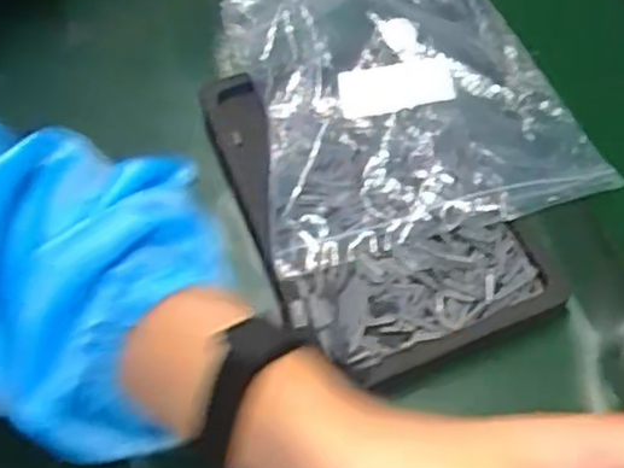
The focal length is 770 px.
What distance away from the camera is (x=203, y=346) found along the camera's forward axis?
0.985ft

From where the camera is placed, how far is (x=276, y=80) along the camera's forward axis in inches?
20.71

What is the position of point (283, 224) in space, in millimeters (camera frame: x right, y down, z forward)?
(-16, -6, 469)

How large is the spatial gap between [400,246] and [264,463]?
205 millimetres

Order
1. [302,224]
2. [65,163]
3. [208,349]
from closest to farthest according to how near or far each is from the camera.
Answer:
1. [208,349]
2. [65,163]
3. [302,224]

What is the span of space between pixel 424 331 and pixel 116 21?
34.9 cm

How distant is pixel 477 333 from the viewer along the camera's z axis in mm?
434

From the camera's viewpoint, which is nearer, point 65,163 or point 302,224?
point 65,163

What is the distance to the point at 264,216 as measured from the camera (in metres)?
0.476

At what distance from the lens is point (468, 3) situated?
0.584 metres

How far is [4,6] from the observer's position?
2.029 ft

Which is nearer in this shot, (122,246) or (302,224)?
(122,246)

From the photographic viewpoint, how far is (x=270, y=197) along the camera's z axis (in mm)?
488

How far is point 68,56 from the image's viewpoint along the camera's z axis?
0.613 metres

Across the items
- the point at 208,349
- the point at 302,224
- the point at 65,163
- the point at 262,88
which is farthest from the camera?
the point at 262,88

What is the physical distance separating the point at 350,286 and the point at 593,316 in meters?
0.148

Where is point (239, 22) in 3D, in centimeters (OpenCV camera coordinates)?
(-5.3, -16.0, 58.4)

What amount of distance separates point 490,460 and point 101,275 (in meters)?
0.163

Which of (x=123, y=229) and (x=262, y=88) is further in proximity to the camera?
(x=262, y=88)

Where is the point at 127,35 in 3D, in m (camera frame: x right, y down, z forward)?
(-0.139, -0.153, 0.608)

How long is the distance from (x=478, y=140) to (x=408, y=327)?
0.443 feet

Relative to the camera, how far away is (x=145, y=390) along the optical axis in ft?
1.042

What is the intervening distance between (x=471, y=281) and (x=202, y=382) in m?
0.199
